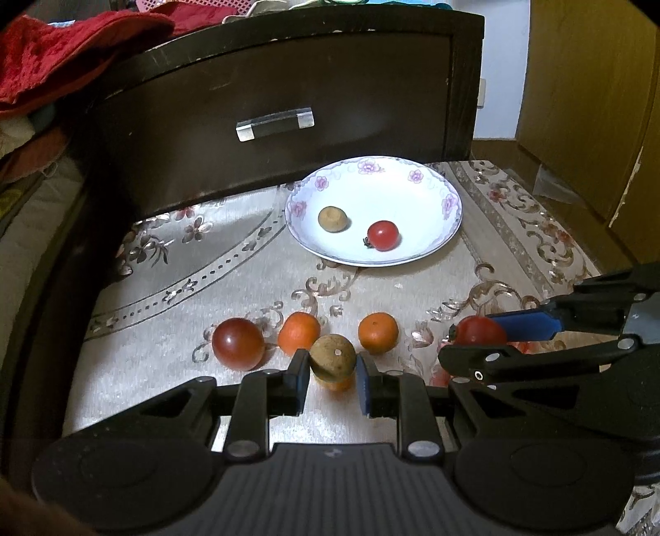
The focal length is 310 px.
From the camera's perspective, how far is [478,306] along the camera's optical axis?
0.243 m

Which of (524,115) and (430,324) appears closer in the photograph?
(430,324)

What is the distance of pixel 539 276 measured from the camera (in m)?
0.251

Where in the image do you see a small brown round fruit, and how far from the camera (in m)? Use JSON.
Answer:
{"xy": [332, 358], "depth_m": 0.140}

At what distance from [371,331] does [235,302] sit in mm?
133

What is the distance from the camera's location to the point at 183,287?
29.4 centimetres

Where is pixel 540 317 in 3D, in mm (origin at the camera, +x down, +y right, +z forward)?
(17, 108, 132)

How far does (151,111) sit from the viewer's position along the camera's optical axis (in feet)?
0.878

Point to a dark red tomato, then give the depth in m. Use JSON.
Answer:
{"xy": [238, 343], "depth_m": 0.211}

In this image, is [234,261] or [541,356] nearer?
[541,356]

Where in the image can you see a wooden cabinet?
(598, 103)

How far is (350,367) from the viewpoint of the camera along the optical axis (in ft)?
0.467

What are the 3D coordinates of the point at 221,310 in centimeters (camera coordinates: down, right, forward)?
(2.3, -10.2, 27.2)

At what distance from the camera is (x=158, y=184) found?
0.344 m

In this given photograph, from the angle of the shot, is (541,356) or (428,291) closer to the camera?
(541,356)

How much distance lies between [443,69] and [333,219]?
24.2cm

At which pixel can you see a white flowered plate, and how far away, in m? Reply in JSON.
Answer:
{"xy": [433, 243], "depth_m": 0.266}

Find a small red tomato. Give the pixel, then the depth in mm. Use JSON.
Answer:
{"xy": [384, 235], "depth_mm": 273}

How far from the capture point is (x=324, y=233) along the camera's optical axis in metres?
0.307

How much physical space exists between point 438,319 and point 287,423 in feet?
0.474

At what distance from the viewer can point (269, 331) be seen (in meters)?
0.254

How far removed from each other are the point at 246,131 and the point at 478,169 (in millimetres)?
304
